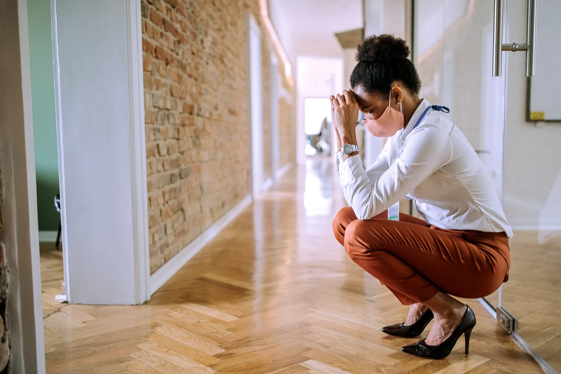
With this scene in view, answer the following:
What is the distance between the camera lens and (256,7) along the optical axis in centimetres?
709

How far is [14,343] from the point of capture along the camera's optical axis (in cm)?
147

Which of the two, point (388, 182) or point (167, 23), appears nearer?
point (388, 182)

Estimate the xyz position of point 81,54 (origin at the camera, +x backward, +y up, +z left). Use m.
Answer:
(-2.25, 0.62, 0.93)

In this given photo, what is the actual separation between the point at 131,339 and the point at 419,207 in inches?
50.5

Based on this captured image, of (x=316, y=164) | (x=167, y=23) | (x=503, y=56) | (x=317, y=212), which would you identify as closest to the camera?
(x=503, y=56)

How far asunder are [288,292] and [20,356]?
4.49 feet

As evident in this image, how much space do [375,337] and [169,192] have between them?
152cm

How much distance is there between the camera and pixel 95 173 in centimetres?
230

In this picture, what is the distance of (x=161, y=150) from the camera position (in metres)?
2.75

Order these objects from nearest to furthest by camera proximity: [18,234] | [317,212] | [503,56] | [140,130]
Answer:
[18,234] < [503,56] < [140,130] < [317,212]

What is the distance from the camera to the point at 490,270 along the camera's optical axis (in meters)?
1.68

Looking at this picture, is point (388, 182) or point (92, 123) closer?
point (388, 182)

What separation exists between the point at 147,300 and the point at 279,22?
29.4 ft

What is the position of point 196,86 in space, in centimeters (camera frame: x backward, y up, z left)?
(-354, 74, 62)

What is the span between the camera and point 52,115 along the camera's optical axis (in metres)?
3.79

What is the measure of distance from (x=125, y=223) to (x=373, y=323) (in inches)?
49.1

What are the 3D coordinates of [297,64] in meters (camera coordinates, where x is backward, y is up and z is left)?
(-17.02, 4.34, -0.62)

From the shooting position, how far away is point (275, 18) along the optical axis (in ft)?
30.6

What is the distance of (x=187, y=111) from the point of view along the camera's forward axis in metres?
3.30

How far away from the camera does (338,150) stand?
5.97ft

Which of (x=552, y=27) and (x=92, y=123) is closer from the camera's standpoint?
(x=552, y=27)

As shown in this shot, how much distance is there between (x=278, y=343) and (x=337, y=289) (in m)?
0.76
